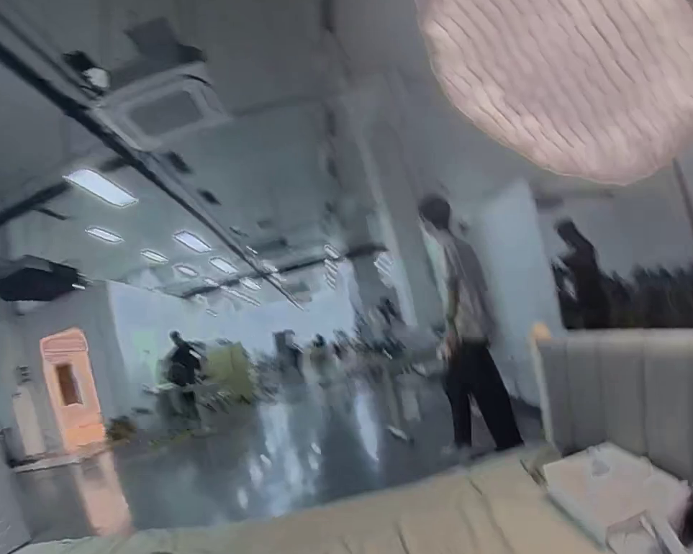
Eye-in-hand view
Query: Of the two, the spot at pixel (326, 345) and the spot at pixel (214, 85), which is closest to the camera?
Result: spot at pixel (214, 85)
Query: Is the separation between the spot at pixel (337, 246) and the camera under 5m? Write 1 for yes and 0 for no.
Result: 0
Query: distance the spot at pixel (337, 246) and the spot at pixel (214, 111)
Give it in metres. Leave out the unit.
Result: 4.21
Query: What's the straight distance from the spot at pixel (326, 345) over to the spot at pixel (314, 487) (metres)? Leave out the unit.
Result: 4.50
